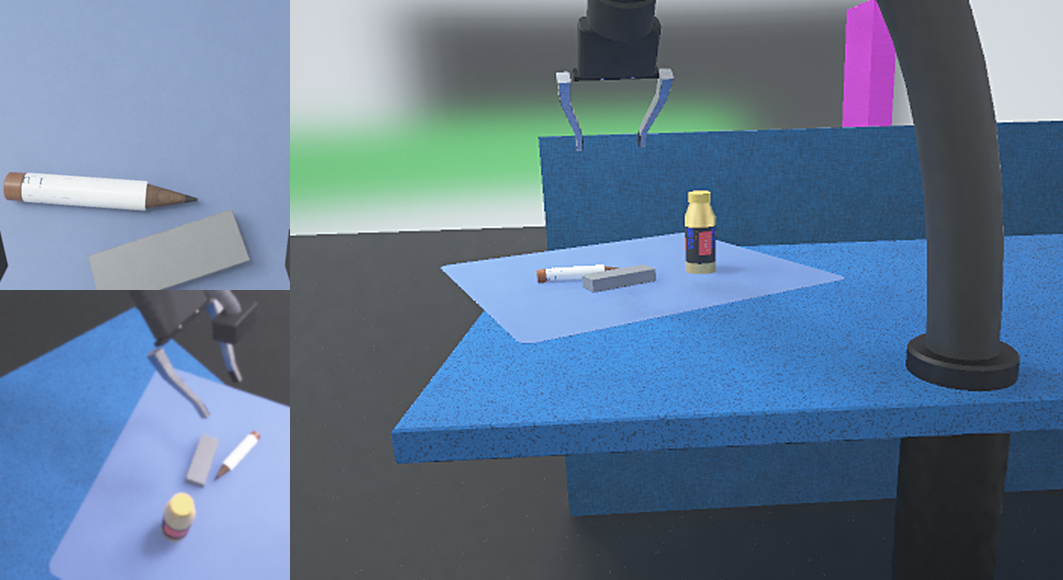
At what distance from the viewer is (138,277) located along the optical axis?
0.267 meters

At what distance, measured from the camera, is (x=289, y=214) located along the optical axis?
28.8cm

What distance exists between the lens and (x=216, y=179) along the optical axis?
298 mm

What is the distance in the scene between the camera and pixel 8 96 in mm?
325

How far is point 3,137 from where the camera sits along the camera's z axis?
317mm

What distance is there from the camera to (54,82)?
326 millimetres

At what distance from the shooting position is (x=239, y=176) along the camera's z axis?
0.297 meters

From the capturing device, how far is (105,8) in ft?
1.118

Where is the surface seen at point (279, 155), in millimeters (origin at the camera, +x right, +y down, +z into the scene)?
(91, 7, 300)

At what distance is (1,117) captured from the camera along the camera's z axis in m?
0.321
